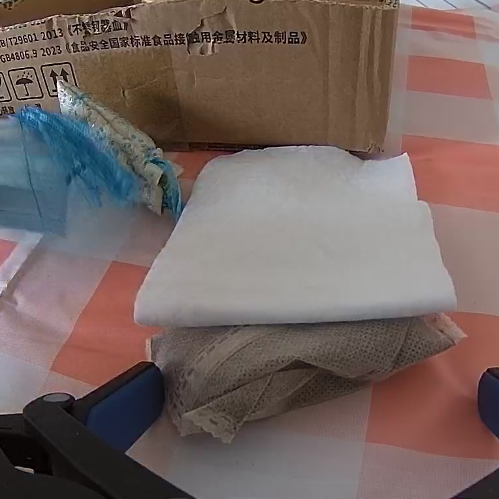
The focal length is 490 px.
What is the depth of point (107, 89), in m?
0.21
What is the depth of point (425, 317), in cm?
13.3
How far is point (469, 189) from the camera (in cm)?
21.8
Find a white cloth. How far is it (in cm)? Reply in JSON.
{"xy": [293, 232], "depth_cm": 15.7}
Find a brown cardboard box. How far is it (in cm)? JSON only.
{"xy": [282, 59], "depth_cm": 19.6}
